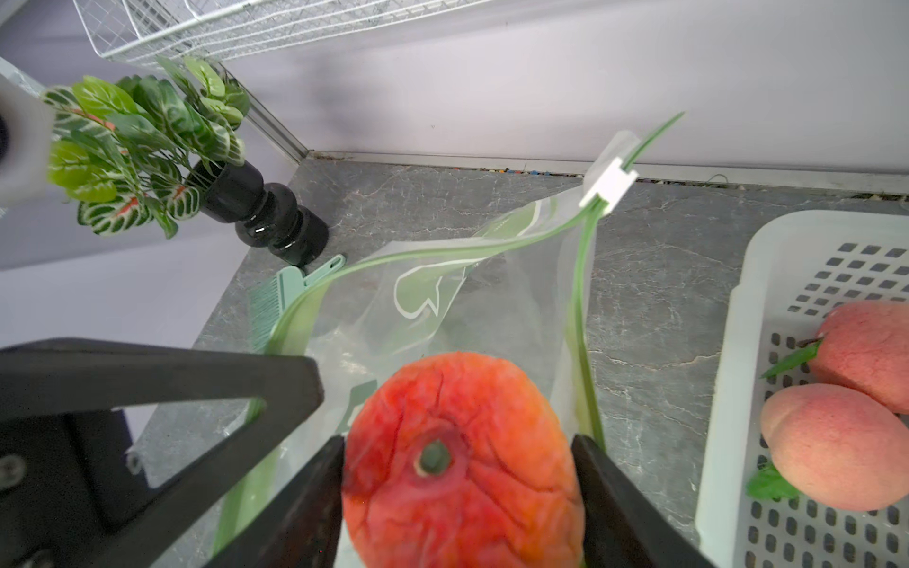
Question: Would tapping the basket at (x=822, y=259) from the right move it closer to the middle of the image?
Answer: yes

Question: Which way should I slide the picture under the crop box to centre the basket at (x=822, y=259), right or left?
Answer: left

